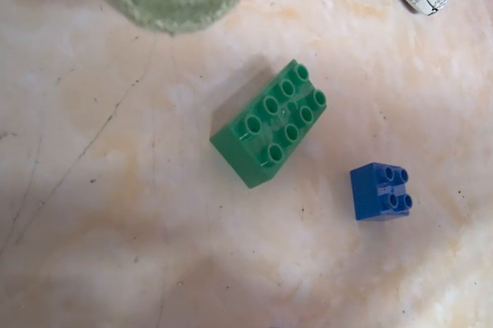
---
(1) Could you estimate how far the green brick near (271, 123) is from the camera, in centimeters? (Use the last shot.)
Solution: 17.1 centimetres from the camera.
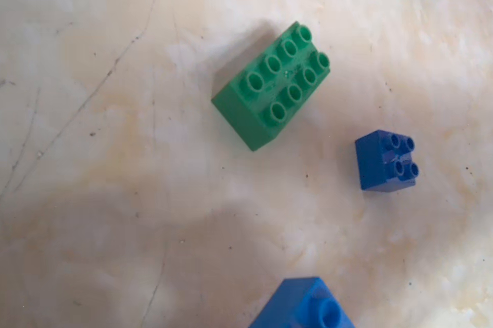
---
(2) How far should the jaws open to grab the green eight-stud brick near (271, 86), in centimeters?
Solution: roughly 3.0 centimetres
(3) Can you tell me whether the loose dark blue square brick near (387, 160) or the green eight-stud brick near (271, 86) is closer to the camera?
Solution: I'd say the green eight-stud brick.
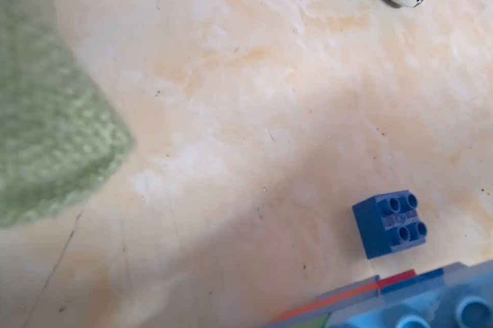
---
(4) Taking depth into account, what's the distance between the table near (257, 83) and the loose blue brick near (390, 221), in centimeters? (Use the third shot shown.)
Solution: Looks like 10.6 centimetres.
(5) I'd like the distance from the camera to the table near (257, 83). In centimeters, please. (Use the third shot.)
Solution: About 19.9 centimetres.
